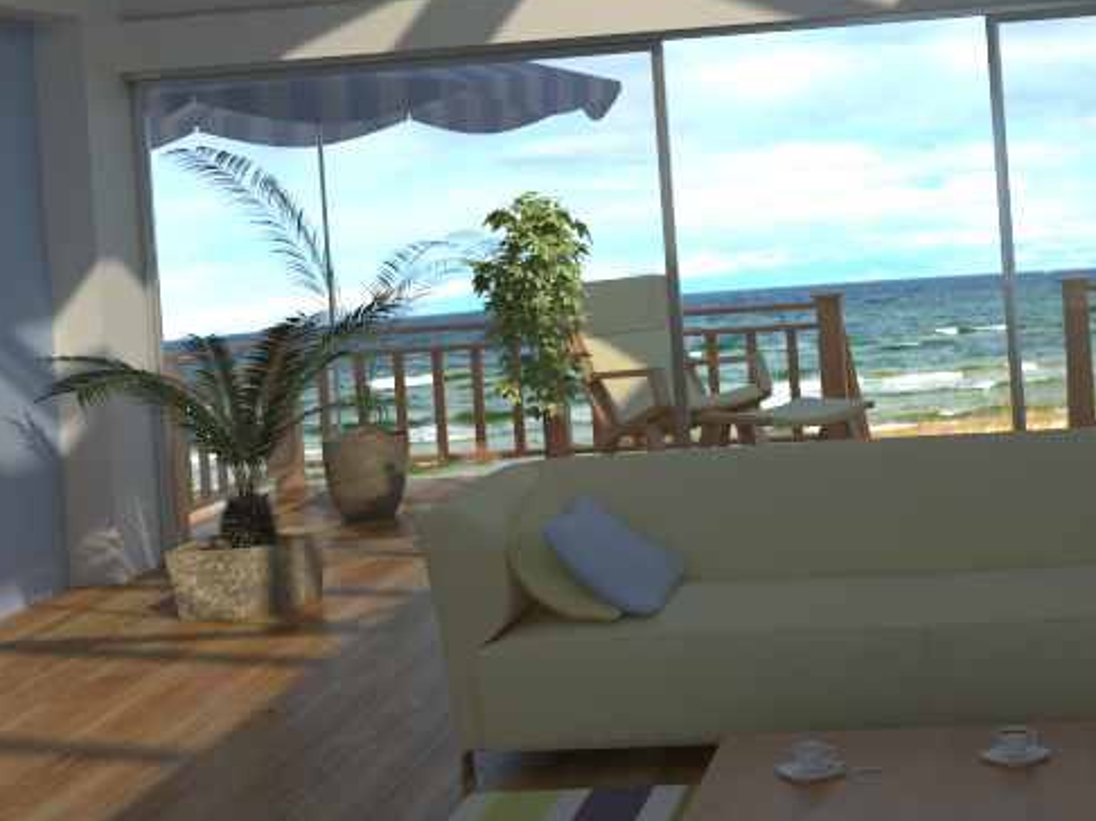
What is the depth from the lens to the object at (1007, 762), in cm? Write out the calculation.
Edges: (980, 757), (1051, 754)
Physical size across the line of sight ≈ 13.9 cm
Size in the image = √((1051 − 980)² + (757 − 754)²) = 71 px
Focal length ≈ 2000 px
Depth = focal length × physical size / size in the image = 2000 × 13.9 / 71 = 391.5 cm
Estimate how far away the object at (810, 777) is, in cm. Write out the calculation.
Edges: (777, 773), (845, 769)
Physical size across the line of sight ≈ 13.3 cm
Size in the image = √((845 − 777)² + (773 − 769)²) = 68 px
Depth = focal length × physical size / size in the image = 2000 × 13.3 / 68 = 391.2 cm
